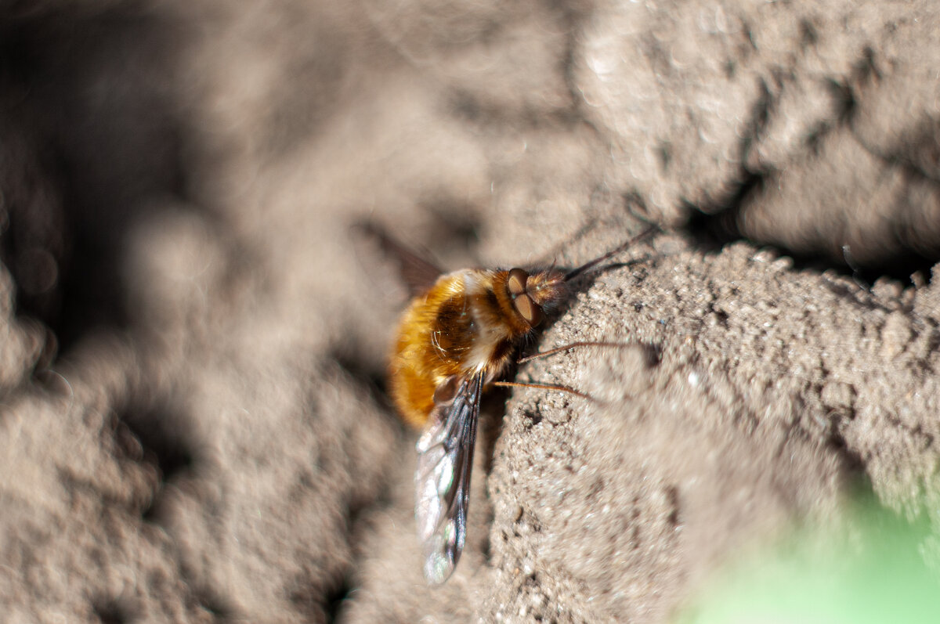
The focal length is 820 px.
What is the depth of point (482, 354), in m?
0.043
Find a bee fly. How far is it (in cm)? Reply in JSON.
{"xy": [460, 372], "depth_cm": 4.3}
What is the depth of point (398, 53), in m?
0.050
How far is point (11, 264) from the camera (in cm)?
4.5
